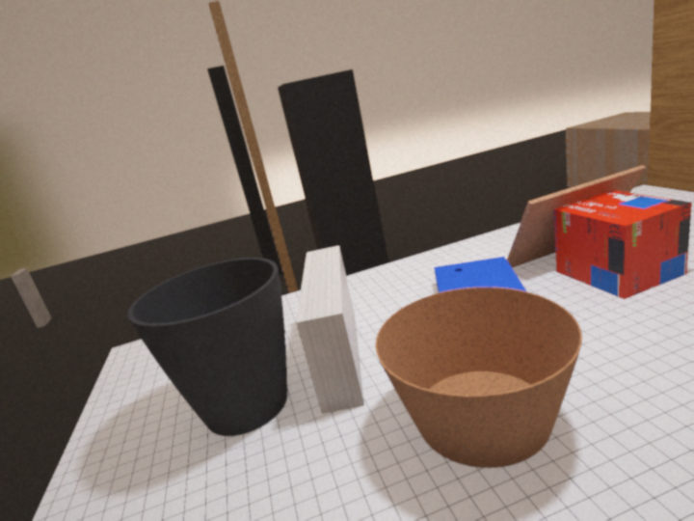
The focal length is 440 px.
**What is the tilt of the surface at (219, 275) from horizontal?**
84 deg

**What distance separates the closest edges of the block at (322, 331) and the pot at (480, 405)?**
2.2 centimetres

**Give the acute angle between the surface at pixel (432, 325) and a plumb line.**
15 deg

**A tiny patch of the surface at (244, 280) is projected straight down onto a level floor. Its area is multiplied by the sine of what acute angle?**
8 deg

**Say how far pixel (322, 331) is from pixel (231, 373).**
6.1 centimetres

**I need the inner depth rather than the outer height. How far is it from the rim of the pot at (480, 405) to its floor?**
5.7 centimetres

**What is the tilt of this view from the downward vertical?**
70 deg

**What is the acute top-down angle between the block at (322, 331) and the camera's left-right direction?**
88 deg

